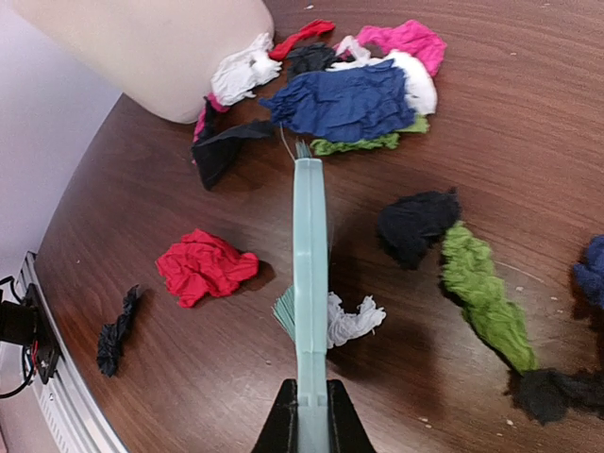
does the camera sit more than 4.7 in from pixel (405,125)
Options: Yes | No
Yes
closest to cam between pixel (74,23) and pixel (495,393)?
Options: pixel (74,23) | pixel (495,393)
pixel (495,393)
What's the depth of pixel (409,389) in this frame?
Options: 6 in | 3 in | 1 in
6 in
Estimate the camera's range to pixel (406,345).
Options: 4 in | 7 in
7 in
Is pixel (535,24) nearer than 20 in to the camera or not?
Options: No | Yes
Yes
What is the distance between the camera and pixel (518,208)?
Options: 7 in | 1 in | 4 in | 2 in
7 in
